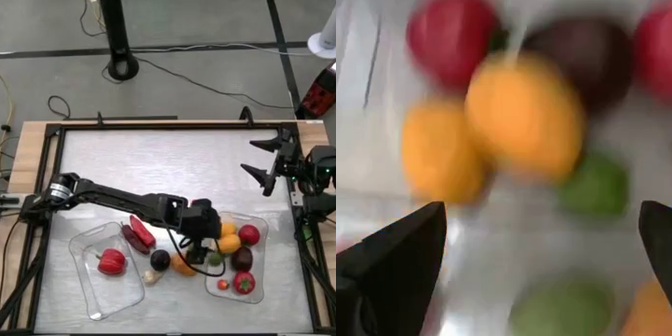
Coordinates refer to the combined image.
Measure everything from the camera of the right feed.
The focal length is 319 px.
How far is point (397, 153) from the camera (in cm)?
23.8
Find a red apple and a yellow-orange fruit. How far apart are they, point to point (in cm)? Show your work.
Red apple: pixel (453, 32), depth ≈ 18.9 cm
Yellow-orange fruit: pixel (526, 115), depth ≈ 16.9 cm
Difference in the image plane ≈ 6.8 cm
Depth difference = 18.9 - 16.9 = 2.0 cm
Distance = sqrt(difference in the image plane^2 + depth difference^2) = sqrt(6.8^2 + 2.0^2) = 7.1 cm
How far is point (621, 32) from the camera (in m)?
0.188
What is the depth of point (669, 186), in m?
0.228
